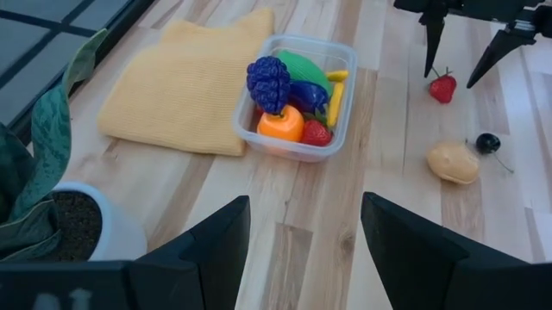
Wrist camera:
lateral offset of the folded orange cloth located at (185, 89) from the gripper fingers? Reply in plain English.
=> About 12.9 cm left, I think.
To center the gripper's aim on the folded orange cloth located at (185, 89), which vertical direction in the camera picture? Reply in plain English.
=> Up, in its own frame.
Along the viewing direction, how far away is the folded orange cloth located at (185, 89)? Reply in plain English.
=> I'd estimate 35.5 cm.
